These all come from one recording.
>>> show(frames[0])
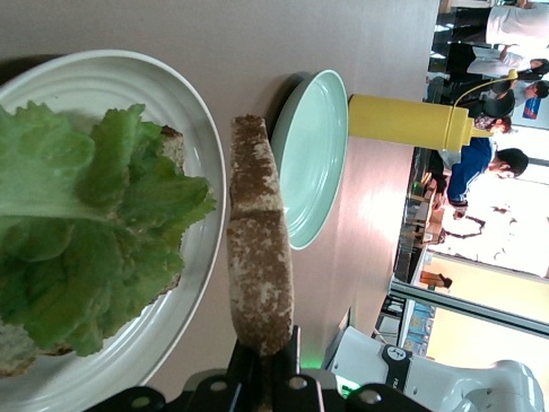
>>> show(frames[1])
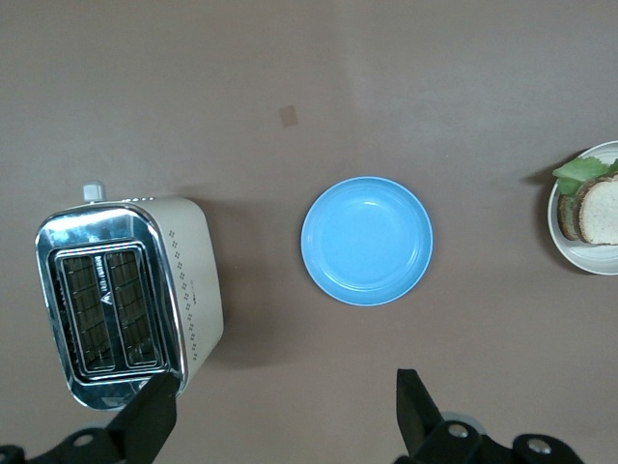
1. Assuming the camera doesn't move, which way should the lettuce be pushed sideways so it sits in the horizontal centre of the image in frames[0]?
right
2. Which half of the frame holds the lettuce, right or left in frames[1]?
right
